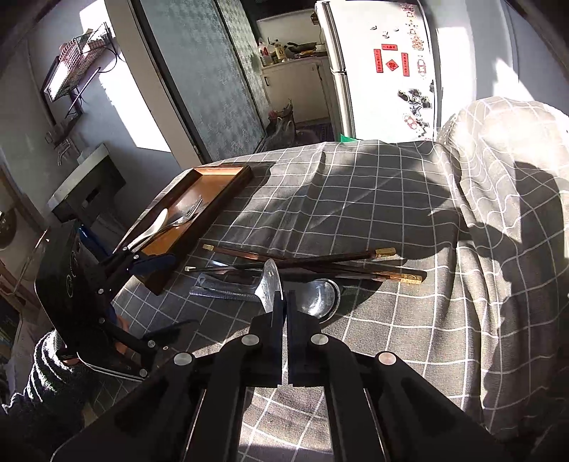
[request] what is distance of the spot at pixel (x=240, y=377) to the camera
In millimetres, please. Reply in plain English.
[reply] Along the camera's viewing axis, the spot at pixel (x=240, y=377) is 60 mm out.
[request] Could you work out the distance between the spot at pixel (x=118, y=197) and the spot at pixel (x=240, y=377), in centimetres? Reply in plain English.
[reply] Between the spot at pixel (x=118, y=197) and the spot at pixel (x=240, y=377), the distance is 133.9 cm.
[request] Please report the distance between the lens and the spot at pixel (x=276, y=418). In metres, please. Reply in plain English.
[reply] Measured from the camera, the spot at pixel (x=276, y=418) is 0.137 m away.
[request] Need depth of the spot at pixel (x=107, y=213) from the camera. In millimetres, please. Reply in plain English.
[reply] The spot at pixel (x=107, y=213) appears at a camera distance of 917 mm.
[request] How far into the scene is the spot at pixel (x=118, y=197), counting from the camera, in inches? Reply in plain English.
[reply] Seen from the camera, the spot at pixel (x=118, y=197) lies at a depth of 38.3 in.
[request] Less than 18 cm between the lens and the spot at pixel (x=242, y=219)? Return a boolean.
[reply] false
